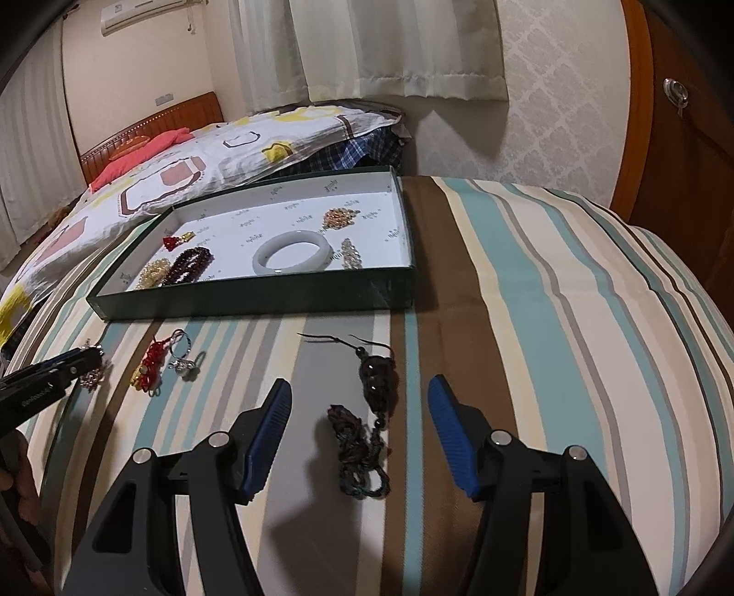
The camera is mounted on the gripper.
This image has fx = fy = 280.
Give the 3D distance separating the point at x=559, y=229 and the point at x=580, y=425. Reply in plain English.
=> They're about 23.3 cm apart.
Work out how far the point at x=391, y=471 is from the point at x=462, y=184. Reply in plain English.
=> They're about 40.1 cm apart.
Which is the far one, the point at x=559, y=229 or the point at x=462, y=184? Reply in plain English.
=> The point at x=462, y=184 is the more distant one.
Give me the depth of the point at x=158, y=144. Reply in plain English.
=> I'd say 139.7 cm.
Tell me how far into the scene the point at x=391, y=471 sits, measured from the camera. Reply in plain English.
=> Maybe 11.8 cm.
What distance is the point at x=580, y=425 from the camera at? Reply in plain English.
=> The camera is 11.2 cm from the point at x=580, y=425.
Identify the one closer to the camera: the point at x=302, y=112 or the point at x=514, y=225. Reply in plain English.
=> The point at x=514, y=225 is nearer.
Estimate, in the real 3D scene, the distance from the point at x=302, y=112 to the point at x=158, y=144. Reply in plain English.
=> Approximately 145.1 cm.
